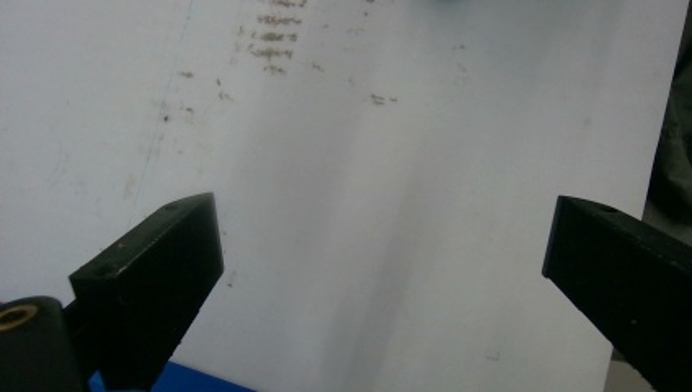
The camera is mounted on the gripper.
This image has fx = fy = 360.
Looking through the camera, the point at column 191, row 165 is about 0.23 m away.
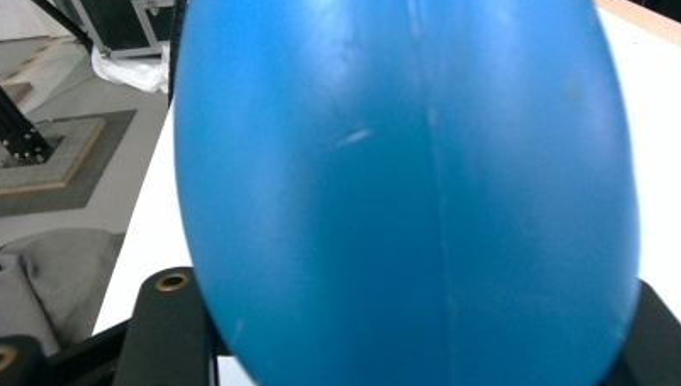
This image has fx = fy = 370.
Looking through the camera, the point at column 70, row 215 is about 1.20 m away.
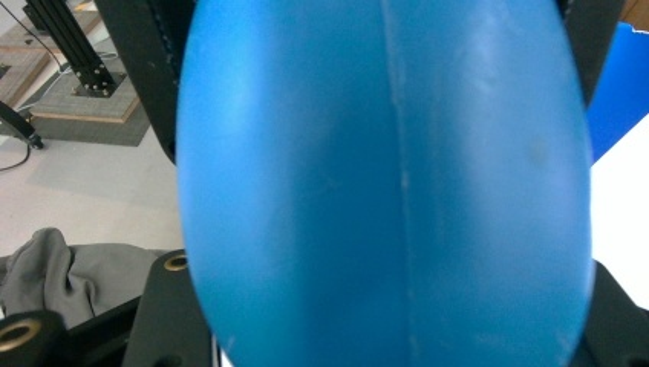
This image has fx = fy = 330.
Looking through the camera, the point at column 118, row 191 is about 1.16 m away.
